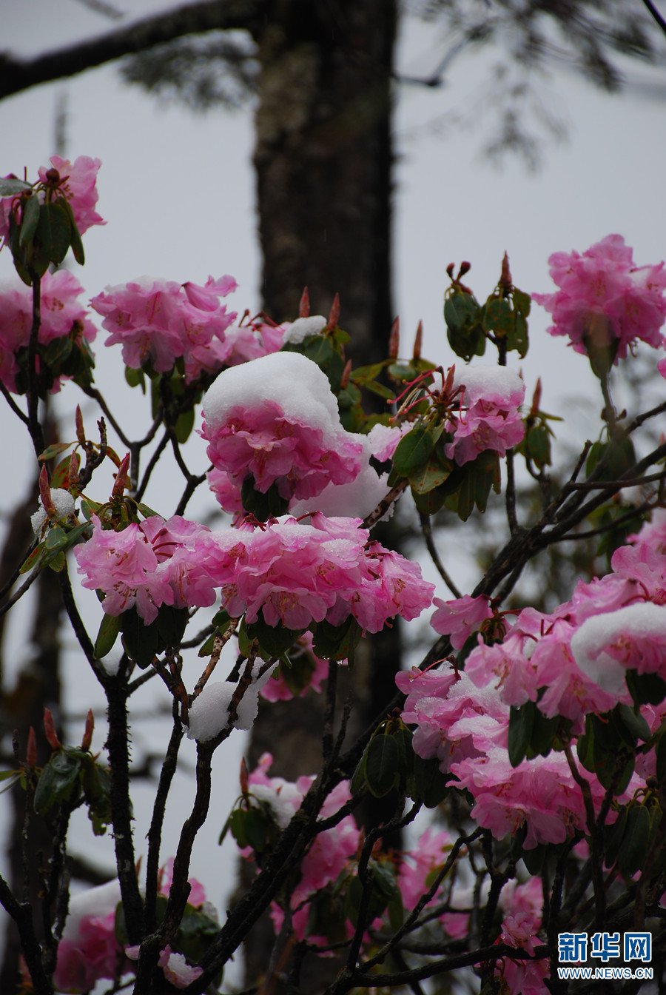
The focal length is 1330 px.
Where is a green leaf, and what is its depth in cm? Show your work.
Location: (634, 841)
Opposite edges: (627, 876), (641, 805)
Size in pixels = √((641 - 627)² + (876 - 805)²) = 72 px
Actual size ≈ 6.3 cm
Distance from the camera = focal length · actual size / size in pixels = 1330 · 6.3 / 72 = 116.4 cm
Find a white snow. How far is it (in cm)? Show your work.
Location: (277, 388)
Opposite edges: (211, 386), (334, 397)
Size in pixels = √((334 - 211)² + (397 - 386)²) = 123 px
Actual size ≈ 10.9 cm
Distance from the camera = focal length · actual size / size in pixels = 1330 · 10.9 / 123 = 117.9 cm
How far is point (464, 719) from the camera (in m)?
1.15
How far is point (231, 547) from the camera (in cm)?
107.0
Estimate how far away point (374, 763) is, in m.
1.18
